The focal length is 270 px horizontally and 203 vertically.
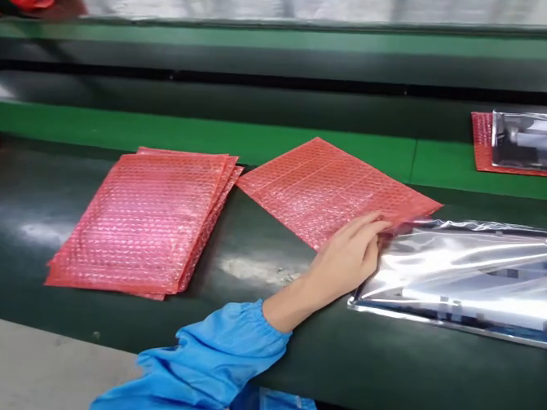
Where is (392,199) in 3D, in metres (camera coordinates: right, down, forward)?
(0.183, -0.011, 0.390)

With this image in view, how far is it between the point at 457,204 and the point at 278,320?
1.096 ft

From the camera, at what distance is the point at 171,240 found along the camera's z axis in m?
0.41

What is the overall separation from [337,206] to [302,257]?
116 mm

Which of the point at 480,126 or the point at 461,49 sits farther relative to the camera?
the point at 461,49

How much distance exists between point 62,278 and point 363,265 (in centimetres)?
40.5

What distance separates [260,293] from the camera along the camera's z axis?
0.38 meters

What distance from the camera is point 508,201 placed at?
0.35m

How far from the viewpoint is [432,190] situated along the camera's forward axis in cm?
39.7

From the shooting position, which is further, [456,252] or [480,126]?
[480,126]

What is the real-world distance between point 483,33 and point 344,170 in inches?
26.52

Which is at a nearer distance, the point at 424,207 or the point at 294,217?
the point at 424,207

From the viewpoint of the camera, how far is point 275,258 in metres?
0.40

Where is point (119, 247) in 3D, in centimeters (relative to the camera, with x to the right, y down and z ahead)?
(-20.8, 7.9, 42.1)

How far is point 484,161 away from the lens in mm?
401

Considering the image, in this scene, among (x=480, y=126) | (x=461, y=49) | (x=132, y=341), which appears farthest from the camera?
(x=461, y=49)

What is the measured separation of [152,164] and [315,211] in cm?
28.8

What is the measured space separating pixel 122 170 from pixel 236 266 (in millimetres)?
286

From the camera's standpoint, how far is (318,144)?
19.24 inches

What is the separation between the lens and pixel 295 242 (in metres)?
0.41

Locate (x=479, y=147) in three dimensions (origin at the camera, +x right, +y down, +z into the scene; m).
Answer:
(0.361, -0.135, 0.418)

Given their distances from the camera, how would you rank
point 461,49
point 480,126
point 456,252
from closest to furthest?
point 456,252
point 480,126
point 461,49

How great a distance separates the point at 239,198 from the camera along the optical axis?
47.3 centimetres
